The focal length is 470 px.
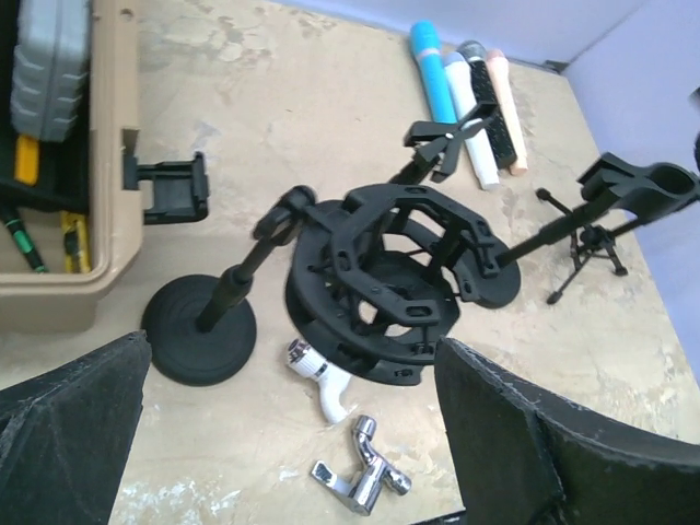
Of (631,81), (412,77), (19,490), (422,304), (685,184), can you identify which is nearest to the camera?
(19,490)

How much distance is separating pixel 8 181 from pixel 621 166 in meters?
0.547

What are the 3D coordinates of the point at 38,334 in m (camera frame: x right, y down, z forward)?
(-0.269, 0.062, 0.384)

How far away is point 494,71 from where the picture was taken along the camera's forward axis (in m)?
0.802

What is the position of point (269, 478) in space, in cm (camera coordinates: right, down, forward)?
(-7.5, 20.1, 42.9)

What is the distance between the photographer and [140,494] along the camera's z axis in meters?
0.377

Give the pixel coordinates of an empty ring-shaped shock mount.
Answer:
[383, 273]

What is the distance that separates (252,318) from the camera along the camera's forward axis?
474 mm

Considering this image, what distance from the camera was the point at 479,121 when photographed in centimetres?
39.0

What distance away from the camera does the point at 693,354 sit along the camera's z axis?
31.57 inches

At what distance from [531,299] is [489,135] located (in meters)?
0.261

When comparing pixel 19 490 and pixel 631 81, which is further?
pixel 631 81

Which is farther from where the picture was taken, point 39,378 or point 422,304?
point 422,304

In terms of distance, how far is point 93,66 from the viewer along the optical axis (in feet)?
1.077

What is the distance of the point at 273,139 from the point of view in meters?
0.584

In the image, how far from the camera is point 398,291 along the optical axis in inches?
9.92

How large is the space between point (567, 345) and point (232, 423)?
1.583ft

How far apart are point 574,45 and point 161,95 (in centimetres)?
82.5
